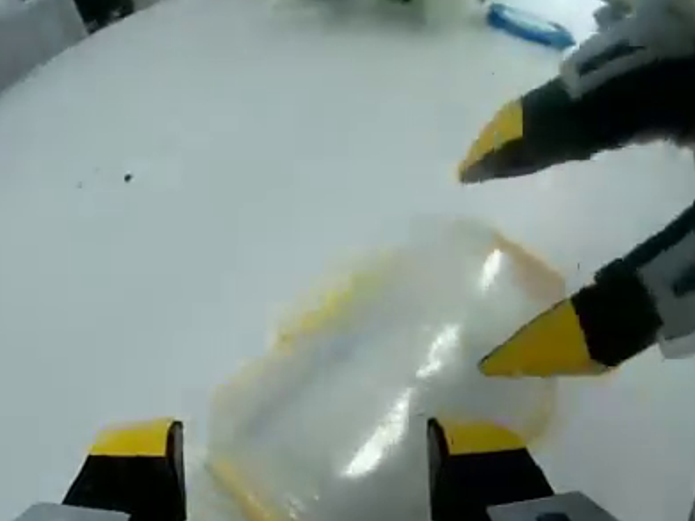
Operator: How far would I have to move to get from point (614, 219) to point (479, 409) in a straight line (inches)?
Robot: Estimated: 9.7in.
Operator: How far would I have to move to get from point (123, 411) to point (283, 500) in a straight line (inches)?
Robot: Estimated: 4.6in.
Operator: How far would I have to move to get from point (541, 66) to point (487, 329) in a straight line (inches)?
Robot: Estimated: 19.5in.
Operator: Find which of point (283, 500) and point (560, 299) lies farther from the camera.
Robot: Probably point (560, 299).
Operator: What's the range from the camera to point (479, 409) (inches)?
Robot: The depth is 8.3in.
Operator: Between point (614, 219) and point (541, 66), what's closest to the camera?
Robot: Point (614, 219) is the nearer one.
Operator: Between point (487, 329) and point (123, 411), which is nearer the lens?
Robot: Point (123, 411), by the look of it.
